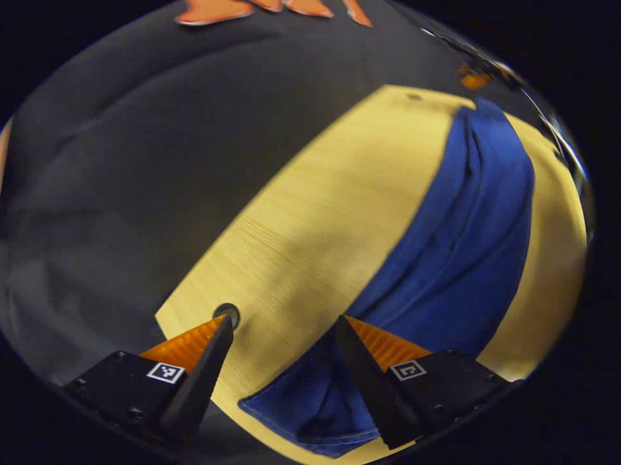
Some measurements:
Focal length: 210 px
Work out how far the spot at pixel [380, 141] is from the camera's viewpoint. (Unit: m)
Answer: About 0.320 m from the camera.
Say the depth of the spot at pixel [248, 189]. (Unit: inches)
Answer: Close to 13.6 in.
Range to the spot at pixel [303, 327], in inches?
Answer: 7.1 in, roughly.
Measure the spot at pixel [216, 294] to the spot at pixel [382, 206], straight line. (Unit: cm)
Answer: Approximately 23.8 cm.
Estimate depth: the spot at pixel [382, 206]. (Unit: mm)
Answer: The camera is 238 mm from the spot at pixel [382, 206].
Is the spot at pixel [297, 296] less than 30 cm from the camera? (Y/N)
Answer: Y
